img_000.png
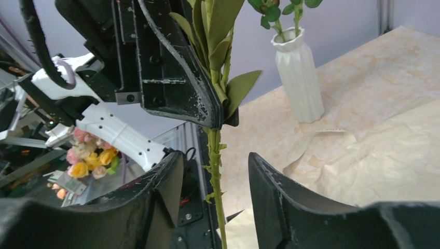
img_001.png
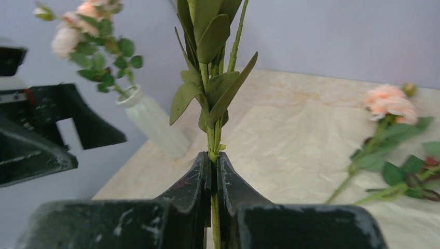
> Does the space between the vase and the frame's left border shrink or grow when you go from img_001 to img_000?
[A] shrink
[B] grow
[B] grow
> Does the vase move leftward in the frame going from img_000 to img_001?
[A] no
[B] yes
[B] yes
